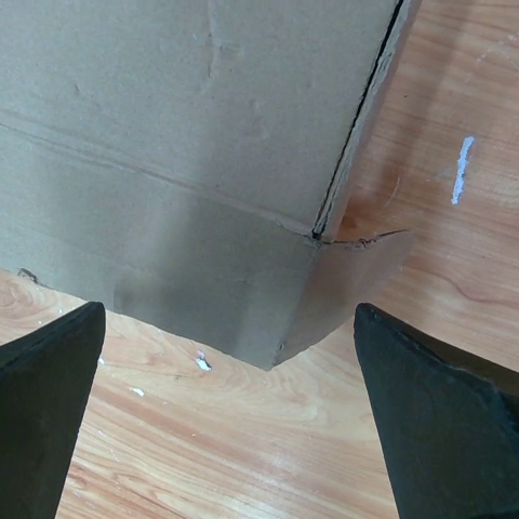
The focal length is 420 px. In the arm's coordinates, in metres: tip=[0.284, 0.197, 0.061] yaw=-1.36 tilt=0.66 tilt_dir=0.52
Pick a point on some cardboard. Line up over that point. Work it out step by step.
Cardboard: pixel (149, 154)
Spot straight below the gripper: (213, 312)
Gap right in the picture ≈ -0.016 m
Gap up in the picture ≈ 0.054 m
Picture right, in the arm's axes = (cos(yaw), sin(yaw)) = (cos(-1.36), sin(-1.36)) = (0.209, -0.978)
Picture up, in the arm's axes = (-sin(yaw), cos(yaw)) = (0.978, 0.209)
Move = gap right * picture right + gap up * picture up = -0.016 * (0.209, -0.978) + 0.054 * (0.978, 0.209) = (0.049, 0.027) m
Goal = tip + move = (0.284, 0.197) + (0.049, 0.027) = (0.333, 0.224) m
Length of the move = sqrt(0.049^2 + 0.027^2) = 0.056 m
Lined up to begin with (within 0.02 m)? 0.056 >= 0.02, so no
